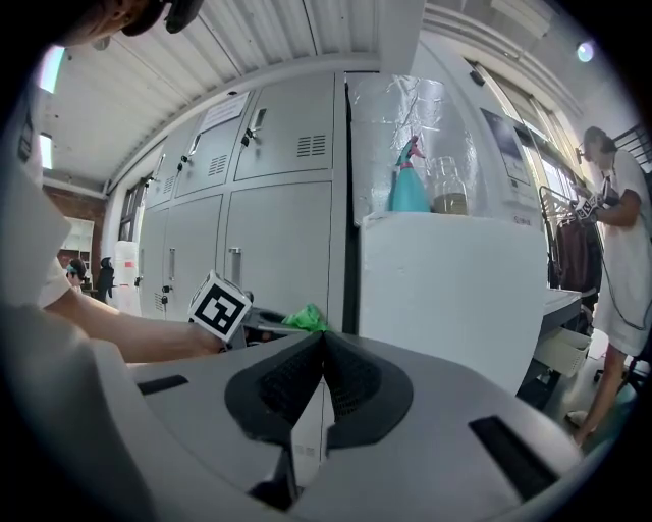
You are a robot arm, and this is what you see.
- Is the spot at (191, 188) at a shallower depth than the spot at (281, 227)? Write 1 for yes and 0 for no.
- 0
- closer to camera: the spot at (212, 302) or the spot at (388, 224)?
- The spot at (212, 302) is in front.
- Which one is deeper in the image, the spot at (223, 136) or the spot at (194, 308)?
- The more distant is the spot at (223, 136).
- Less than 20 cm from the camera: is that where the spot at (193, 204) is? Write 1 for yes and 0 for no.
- 0
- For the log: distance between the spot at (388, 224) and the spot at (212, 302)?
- About 28.6 cm, straight-line.
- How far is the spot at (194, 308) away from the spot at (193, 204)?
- I get 40.6 cm.
